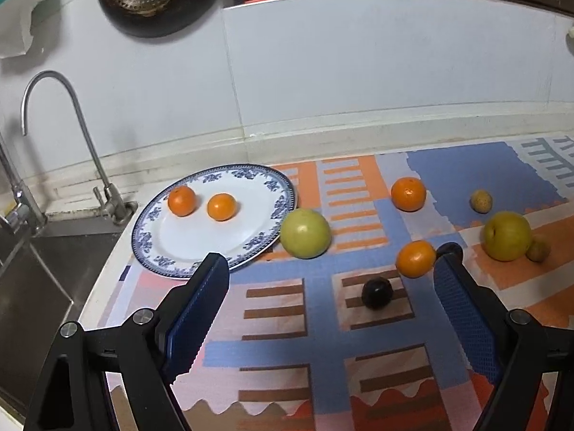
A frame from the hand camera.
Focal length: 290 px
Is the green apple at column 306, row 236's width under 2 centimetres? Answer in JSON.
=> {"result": false}
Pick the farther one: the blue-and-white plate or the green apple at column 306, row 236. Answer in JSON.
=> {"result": "blue-and-white plate"}
